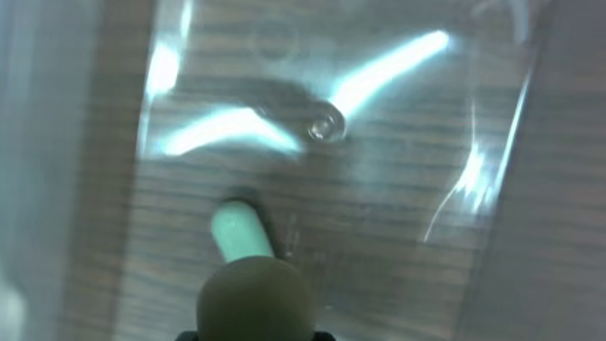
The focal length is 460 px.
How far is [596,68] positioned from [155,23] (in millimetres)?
188

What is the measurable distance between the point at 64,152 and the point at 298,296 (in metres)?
0.166

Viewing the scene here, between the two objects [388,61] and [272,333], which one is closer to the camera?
[272,333]

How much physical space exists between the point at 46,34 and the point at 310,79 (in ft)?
0.400

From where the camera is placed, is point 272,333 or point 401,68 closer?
point 272,333

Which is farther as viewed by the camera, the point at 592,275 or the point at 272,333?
the point at 592,275

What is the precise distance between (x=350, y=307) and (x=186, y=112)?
11.8 cm

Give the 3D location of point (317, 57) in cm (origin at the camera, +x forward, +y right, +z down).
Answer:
(20.3, 0.6, -4.9)

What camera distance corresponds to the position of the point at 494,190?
0.211m

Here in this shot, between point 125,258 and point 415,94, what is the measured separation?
153 mm

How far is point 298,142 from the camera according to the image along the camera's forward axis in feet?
0.680

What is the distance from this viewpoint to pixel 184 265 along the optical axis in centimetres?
21.3

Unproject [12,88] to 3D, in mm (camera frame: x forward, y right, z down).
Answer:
(201, -136, -39)

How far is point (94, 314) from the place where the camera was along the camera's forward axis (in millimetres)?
215

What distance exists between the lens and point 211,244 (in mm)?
212

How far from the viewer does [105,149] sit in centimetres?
20.6

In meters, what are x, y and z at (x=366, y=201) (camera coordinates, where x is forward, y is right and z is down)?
(0.211, 0.028, 0.014)

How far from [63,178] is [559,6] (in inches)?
9.05

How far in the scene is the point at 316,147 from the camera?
20.8cm

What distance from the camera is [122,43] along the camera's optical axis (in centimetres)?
20.0

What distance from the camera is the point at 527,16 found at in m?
0.203
